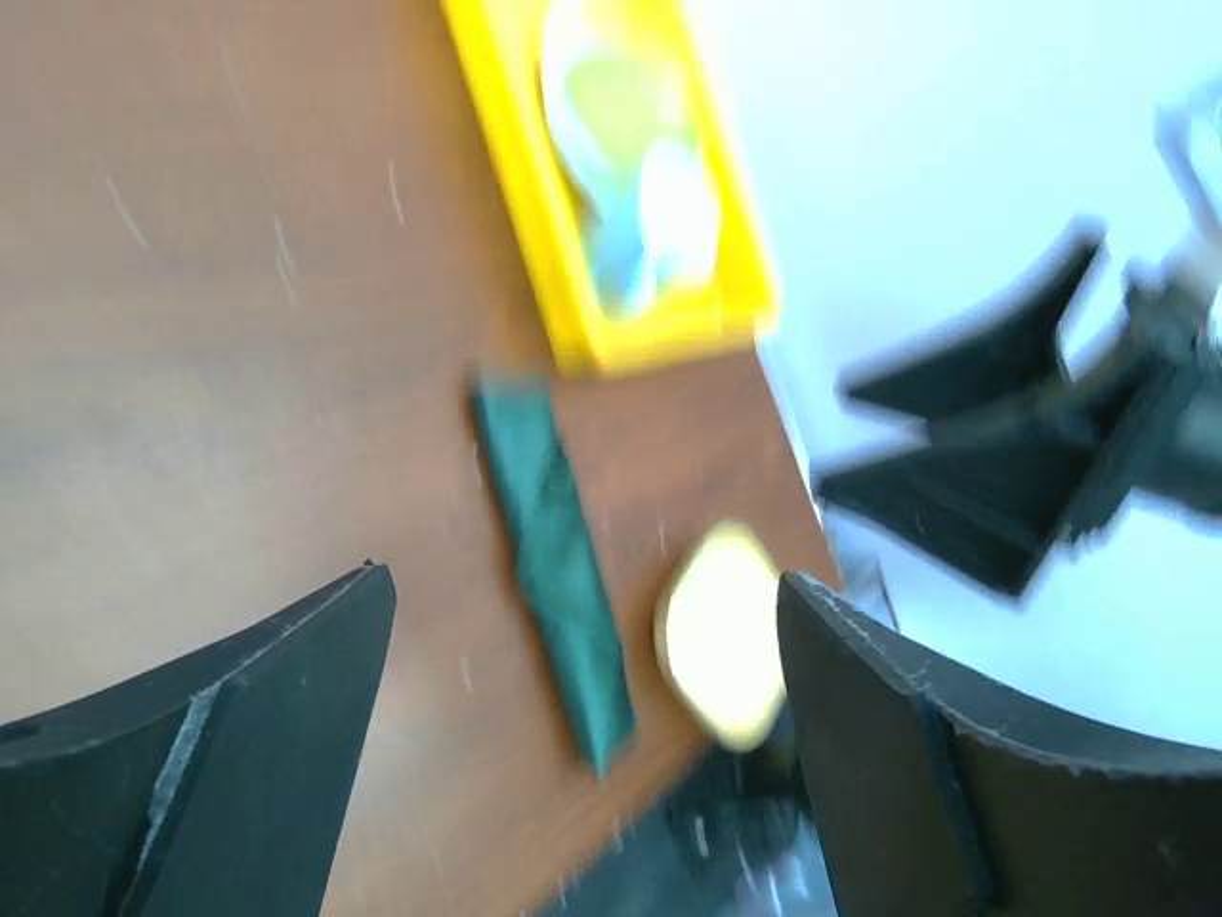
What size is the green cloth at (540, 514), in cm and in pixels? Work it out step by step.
True size ≈ 28.0 cm
Edge pixels: (502, 381), (611, 759)
Size in pixels = sqrt((611 - 502)^2 + (759 - 381)^2) = 393 px
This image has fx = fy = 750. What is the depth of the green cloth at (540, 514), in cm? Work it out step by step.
Distance from the camera = focal length * true size / size in pixels = 750 * 28.0 / 393 = 53.4 cm
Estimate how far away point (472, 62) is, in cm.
56.0
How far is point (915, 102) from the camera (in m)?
0.639
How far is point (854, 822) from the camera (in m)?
0.102
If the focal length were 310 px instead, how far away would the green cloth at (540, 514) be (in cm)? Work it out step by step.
Distance from the camera = focal length * true size / size in pixels = 310 * 28.0 / 393 = 22.1 cm
